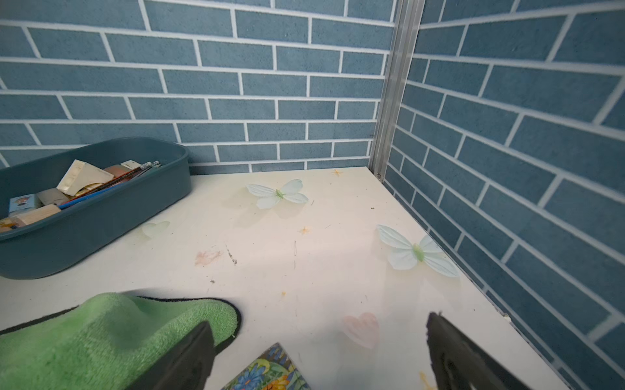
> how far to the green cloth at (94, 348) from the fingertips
Around 0.177 metres
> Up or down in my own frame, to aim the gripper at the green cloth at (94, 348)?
Down
